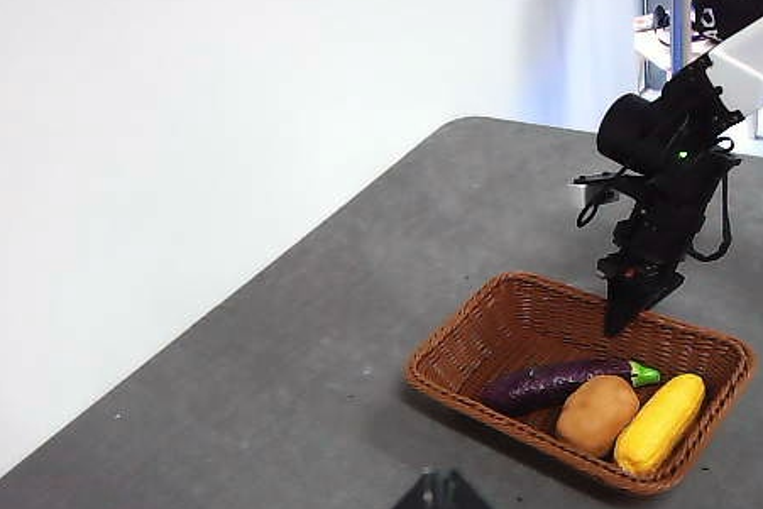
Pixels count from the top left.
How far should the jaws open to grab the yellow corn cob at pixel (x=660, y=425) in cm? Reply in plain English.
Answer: Somewhere near 4.2 centimetres.
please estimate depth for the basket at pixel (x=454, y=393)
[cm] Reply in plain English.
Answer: That's 74.6 centimetres.
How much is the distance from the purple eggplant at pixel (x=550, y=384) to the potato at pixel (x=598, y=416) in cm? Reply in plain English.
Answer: Straight line: 6.8 centimetres.
